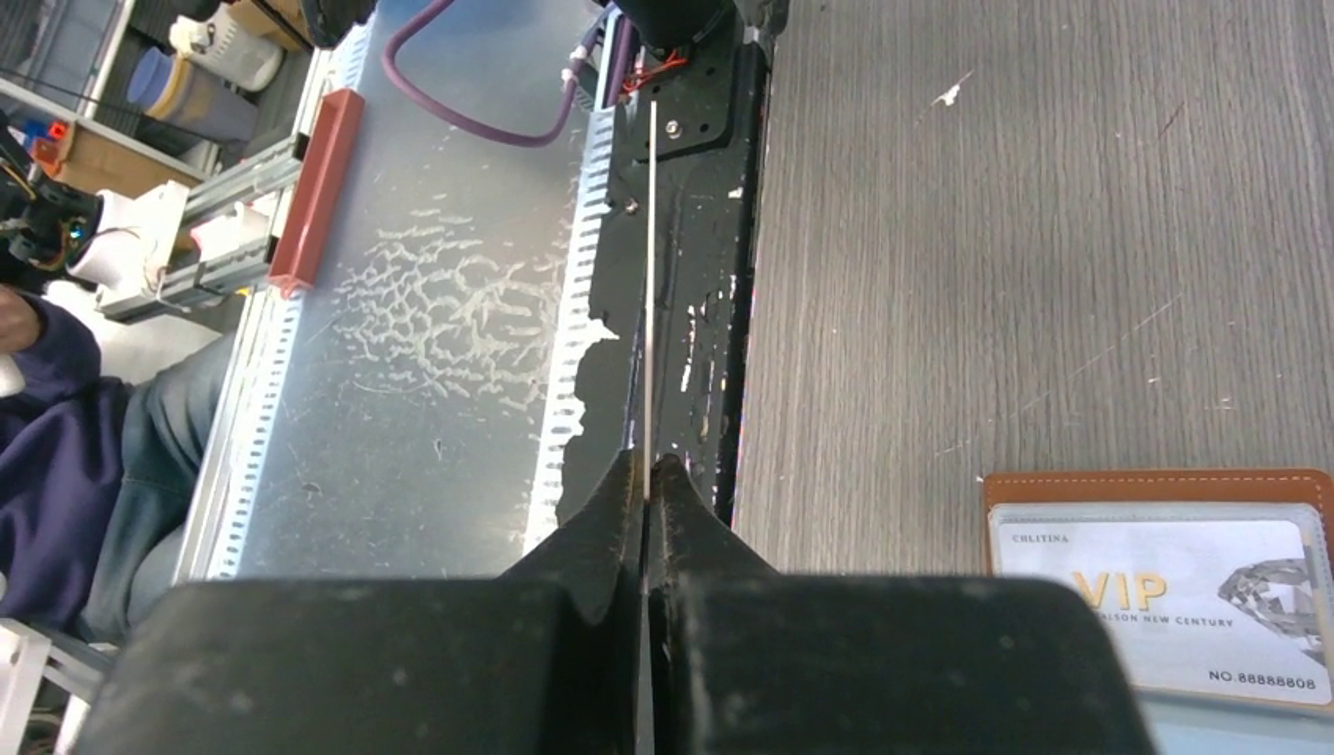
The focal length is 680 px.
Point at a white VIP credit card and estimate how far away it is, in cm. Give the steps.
Position in the image: (1207, 589)
Edges: (1161, 689), (1163, 519)
Apparent span = √((1163 − 1161)² + (689 − 519)²) = 170 px
Actual span ≈ 5.5 cm
Depth = focal length × actual span / apparent span = 680 × 5.5 / 170 = 22.0 cm
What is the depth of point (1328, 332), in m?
0.231
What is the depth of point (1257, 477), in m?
0.225
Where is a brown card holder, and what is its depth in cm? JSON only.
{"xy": [1229, 486], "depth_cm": 22.8}
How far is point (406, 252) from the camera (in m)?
0.562
